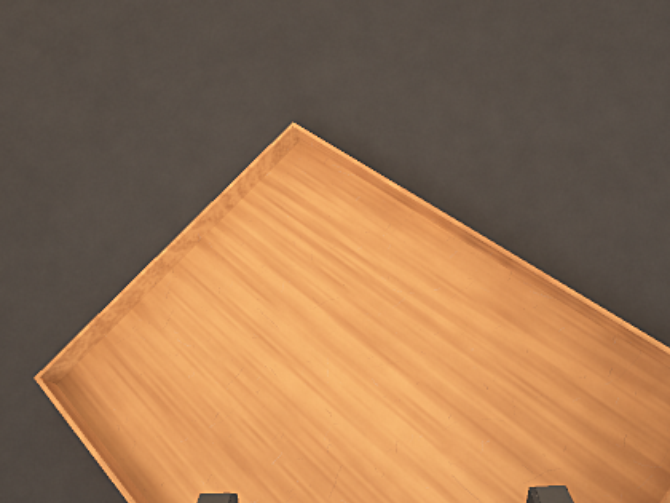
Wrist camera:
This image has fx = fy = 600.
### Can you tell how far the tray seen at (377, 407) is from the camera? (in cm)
29.2 cm.

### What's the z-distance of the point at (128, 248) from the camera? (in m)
0.391 m.

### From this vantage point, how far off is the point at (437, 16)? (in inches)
16.5 in.

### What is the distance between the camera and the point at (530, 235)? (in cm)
31.8 cm.

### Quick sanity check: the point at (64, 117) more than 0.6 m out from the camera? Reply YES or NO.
NO.

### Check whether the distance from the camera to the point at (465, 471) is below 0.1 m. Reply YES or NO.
NO.

